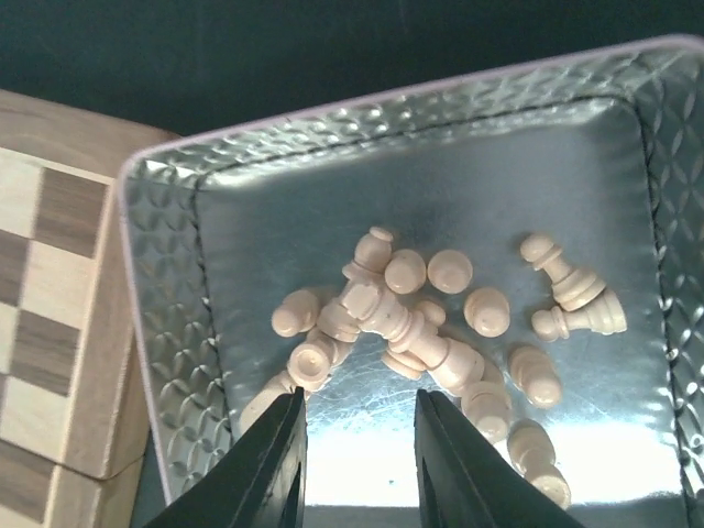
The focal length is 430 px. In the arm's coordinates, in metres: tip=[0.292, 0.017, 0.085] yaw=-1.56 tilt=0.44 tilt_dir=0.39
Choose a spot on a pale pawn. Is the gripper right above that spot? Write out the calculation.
Pale pawn: pixel (602, 316)
Spot straight below the gripper: (387, 351)
Error right in the picture: about 0.071 m
Error up in the picture: about 0.013 m
Picture right, in the arm's axes = (cos(yaw), sin(yaw)) = (cos(-1.56), sin(-1.56)) = (0.011, -1.000)
Picture up, in the arm's axes = (-sin(yaw), cos(yaw)) = (1.000, 0.011)
Move = error right * picture right + error up * picture up = 0.071 * (0.011, -1.000) + 0.013 * (1.000, 0.011) = (0.014, -0.071) m
New position = tip + move = (0.292, 0.017) + (0.014, -0.071) = (0.306, -0.054) m
Length of the move = sqrt(0.014^2 + (-0.071)^2) = 0.072 m
Lined up (within 0.02 m)? 0.072 >= 0.02, so no
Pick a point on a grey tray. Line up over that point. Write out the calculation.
Grey tray: pixel (580, 147)
Spot straight below the gripper: (387, 351)
Error right in the picture: about 0.068 m
Error up in the picture: about 0.071 m
Picture right, in the arm's axes = (cos(yaw), sin(yaw)) = (cos(-1.56), sin(-1.56)) = (0.011, -1.000)
Picture up, in the arm's axes = (-sin(yaw), cos(yaw)) = (1.000, 0.011)
Move = error right * picture right + error up * picture up = 0.068 * (0.011, -1.000) + 0.071 * (1.000, 0.011) = (0.072, -0.067) m
New position = tip + move = (0.292, 0.017) + (0.072, -0.067) = (0.364, -0.050) m
Length of the move = sqrt(0.072^2 + (-0.067)^2) = 0.098 m
Lined up before moving (within 0.02 m)? 0.098 >= 0.02, so no
